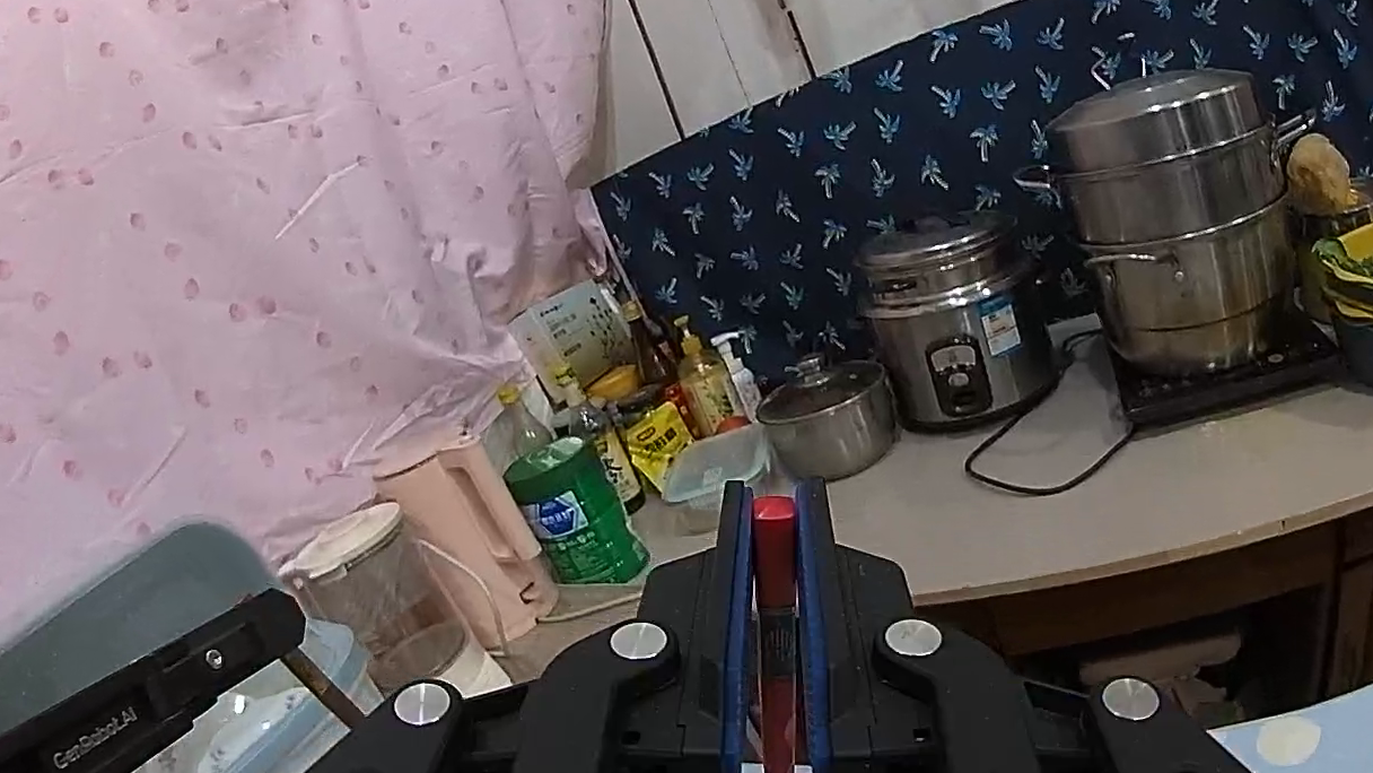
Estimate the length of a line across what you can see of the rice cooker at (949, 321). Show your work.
Real span ≈ 22.8 cm
Opposite edges: (875, 335), (1041, 305)
Span in the image = √((1041 − 875)² + (335 − 305)²) = 169 px
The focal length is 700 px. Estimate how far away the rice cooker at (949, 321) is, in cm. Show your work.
Distance = focal length × real span / span in the image = 700 × 22.8 / 169 = 94.4 cm
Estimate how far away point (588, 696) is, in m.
0.07
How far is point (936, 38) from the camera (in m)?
1.00
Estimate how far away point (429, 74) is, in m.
0.97
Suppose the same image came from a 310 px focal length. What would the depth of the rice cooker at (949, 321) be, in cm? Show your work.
Distance = focal length × real span / span in the image = 310 × 22.8 / 169 = 41.8 cm
